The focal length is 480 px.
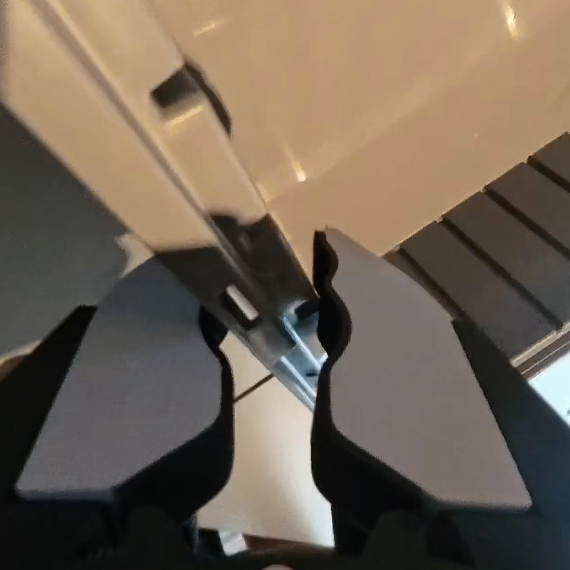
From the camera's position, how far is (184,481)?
0.071m

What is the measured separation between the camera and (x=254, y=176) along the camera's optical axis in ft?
0.644

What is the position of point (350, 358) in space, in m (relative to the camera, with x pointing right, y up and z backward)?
(0.011, -0.013, -0.086)

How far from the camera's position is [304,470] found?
20.56 inches

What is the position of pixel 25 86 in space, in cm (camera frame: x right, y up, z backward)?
(-2.6, 2.0, -4.6)

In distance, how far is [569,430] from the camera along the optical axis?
0.251ft

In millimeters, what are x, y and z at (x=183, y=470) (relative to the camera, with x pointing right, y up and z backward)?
(-15, -26, -70)

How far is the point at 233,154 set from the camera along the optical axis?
2.63 inches

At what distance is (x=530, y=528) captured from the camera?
2.50 inches

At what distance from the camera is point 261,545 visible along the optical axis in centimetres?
135.6

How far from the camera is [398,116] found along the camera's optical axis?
20.8 cm

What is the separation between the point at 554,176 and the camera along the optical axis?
26.4 centimetres
